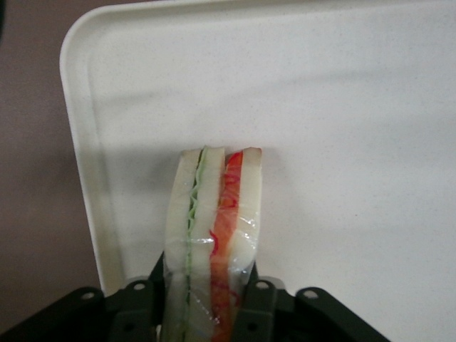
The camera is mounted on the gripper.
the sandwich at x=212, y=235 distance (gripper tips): 0.044 m
